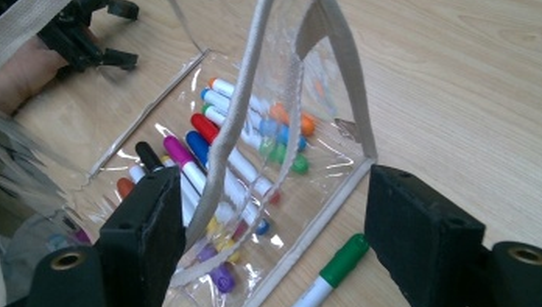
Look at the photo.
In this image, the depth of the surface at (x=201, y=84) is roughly 39.1 cm.
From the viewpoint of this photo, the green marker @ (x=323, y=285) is 25.5 cm away.
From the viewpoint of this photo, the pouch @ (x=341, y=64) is 18.9 cm away.
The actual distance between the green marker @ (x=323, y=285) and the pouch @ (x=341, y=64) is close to 16.2 cm.
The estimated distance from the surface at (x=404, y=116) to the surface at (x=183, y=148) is 21.4 cm.
